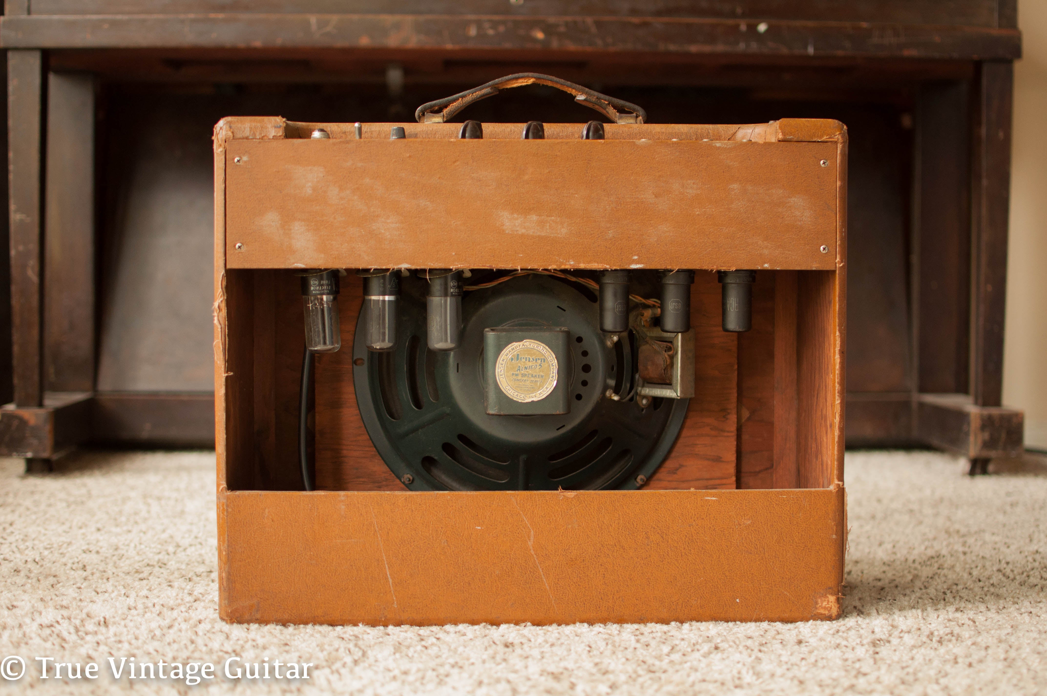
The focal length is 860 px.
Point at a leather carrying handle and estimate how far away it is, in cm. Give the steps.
Location: (530, 79)
Edge pixels: (423, 104), (645, 112)
Apparent size = √((645 - 423)² + (112 - 104)²) = 222 px
Physical size ≈ 19.5 cm
Distance from the camera = focal length · physical size / apparent size = 860 · 19.5 / 222 = 75.5 cm
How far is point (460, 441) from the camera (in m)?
0.810
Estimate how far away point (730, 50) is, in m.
1.131
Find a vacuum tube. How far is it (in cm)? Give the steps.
Location: (321, 310)
Edge pixels: (319, 270), (324, 352)
Apparent size = √((324 - 319)² + (352 - 270)²) = 82 px
Physical size ≈ 7.0 cm
Distance from the camera = focal length · physical size / apparent size = 860 · 7.0 / 82 = 73.4 cm
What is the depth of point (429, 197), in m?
0.666
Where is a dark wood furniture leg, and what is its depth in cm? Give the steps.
Location: (989, 290)
Edge pixels: (973, 473), (998, 61)
Apparent size = √((998 - 973)² + (473 - 61)²) = 413 px
Physical size ≈ 56.9 cm
Distance from the camera = focal length · physical size / apparent size = 860 · 56.9 / 413 = 118.5 cm
